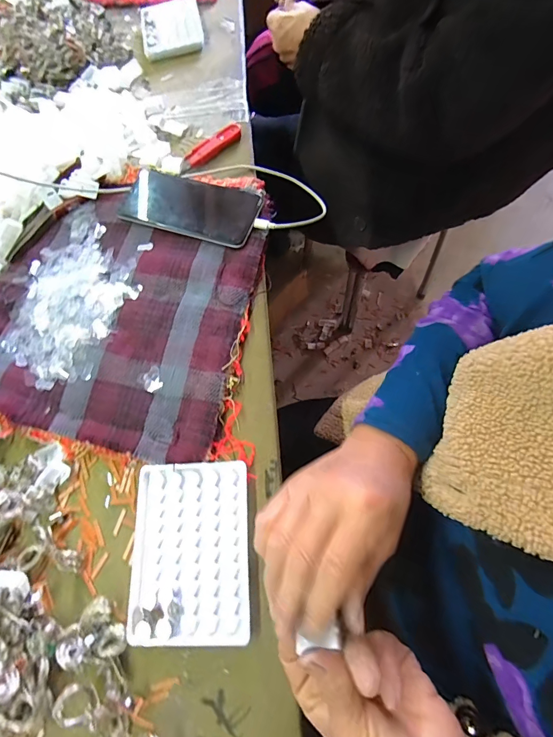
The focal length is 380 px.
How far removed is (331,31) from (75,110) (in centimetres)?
35.9

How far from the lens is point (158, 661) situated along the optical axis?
11.42 inches

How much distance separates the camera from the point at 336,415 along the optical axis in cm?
49.3

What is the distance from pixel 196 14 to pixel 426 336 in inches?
26.35

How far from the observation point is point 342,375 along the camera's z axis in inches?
45.58

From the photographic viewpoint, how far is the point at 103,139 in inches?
18.76

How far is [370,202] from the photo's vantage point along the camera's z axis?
63.1 cm

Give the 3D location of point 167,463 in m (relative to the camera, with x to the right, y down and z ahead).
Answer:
(-0.097, 0.083, 0.334)

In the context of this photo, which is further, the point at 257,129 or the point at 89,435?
the point at 257,129

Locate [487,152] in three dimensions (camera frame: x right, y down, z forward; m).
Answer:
(0.282, -0.292, 0.516)

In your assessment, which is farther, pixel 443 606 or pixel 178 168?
pixel 178 168

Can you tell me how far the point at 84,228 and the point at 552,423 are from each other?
48.1 centimetres

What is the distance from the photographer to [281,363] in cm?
117.9

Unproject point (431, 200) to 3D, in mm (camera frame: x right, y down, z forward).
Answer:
(236, -259, 589)

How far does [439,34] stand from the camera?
40.4cm

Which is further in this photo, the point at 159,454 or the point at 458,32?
the point at 458,32

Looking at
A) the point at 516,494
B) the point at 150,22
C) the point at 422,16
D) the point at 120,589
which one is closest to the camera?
the point at 516,494

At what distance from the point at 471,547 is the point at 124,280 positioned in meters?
0.39

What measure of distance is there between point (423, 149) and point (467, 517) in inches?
18.16

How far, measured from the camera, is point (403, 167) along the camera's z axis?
21.04 inches

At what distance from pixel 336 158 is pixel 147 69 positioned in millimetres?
329

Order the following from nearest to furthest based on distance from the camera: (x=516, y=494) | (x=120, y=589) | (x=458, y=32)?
(x=516, y=494), (x=120, y=589), (x=458, y=32)

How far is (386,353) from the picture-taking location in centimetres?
118.2
